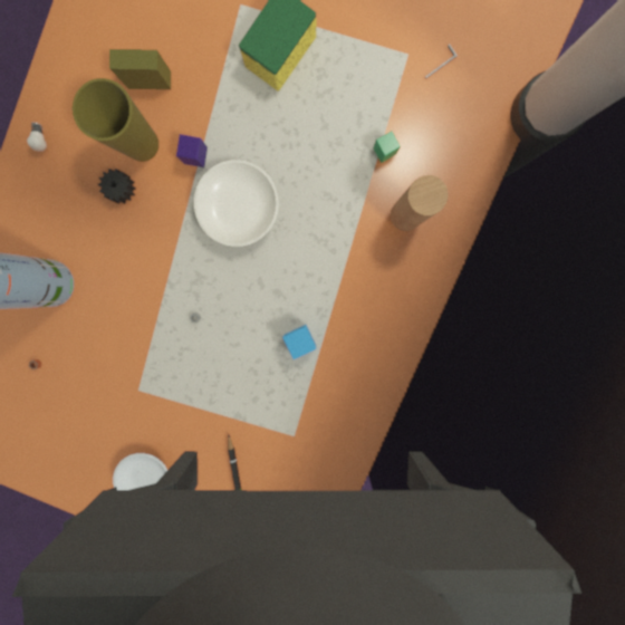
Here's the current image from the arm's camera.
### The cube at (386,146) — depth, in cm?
Roughly 39.3 cm from the viewpoint.

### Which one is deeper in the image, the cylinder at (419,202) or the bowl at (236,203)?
The bowl, I'd say.

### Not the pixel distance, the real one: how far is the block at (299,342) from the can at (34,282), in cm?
Roughly 32.8 cm.

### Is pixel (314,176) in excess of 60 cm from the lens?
nope

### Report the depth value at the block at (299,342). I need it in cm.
The camera is 39.9 cm from the block at (299,342).

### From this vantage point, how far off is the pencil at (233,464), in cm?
Maybe 43.5 cm.

